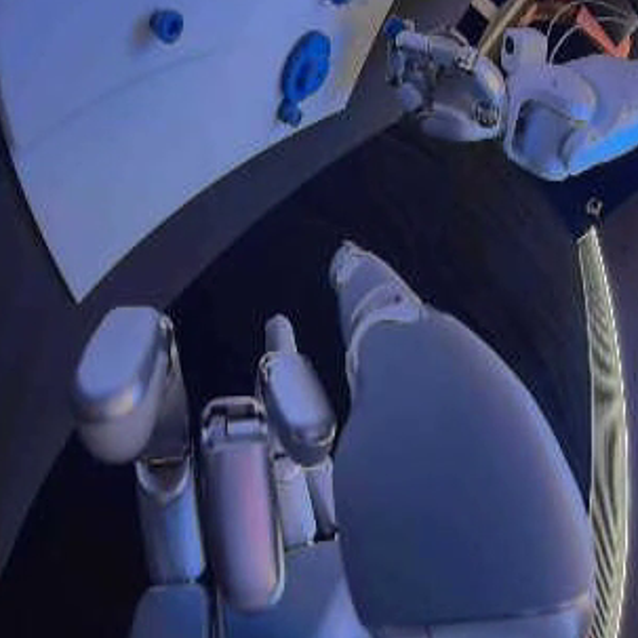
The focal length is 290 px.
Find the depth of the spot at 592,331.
Roughly 138.9cm.

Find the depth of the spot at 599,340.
Roughly 131.8cm.

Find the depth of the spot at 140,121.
Roughly 14.7cm.

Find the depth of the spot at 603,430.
Roughly 102.9cm.

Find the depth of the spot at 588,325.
Roughly 144.3cm.

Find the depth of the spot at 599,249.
Roughly 166.7cm.

